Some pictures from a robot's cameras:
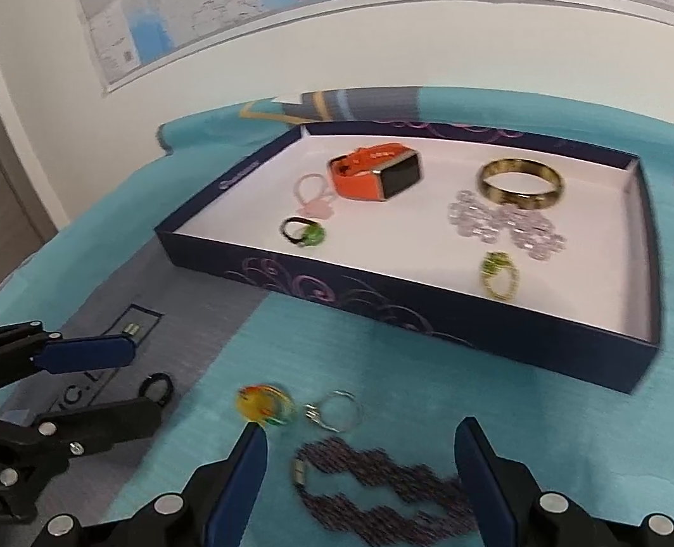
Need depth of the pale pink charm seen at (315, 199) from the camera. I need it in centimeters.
28.5
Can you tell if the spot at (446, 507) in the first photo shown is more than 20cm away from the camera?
nope
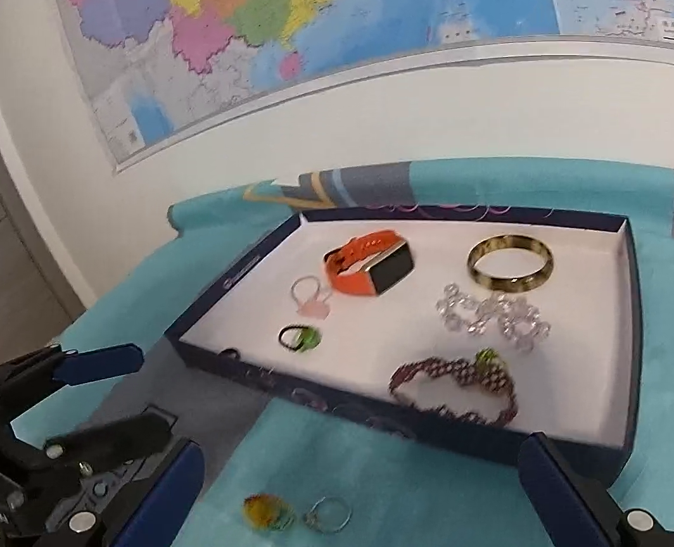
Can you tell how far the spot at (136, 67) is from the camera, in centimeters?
50.1
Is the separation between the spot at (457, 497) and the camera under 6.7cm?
nope
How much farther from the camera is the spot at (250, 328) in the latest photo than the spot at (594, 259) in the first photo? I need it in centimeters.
11.1
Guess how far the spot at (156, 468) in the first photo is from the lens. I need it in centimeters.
14.3
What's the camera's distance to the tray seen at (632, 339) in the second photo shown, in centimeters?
14.7
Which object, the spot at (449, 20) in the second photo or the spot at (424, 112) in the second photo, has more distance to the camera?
spot at (424, 112) in the second photo
